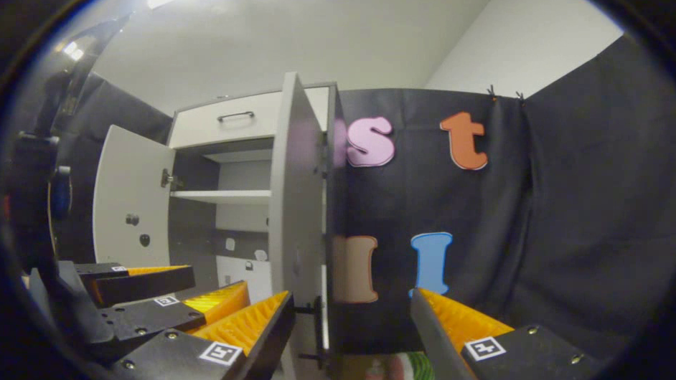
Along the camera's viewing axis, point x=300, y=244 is 13.4 in out.
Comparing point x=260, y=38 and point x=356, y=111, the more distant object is point x=260, y=38.
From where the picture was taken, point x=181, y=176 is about 23.7 in away.
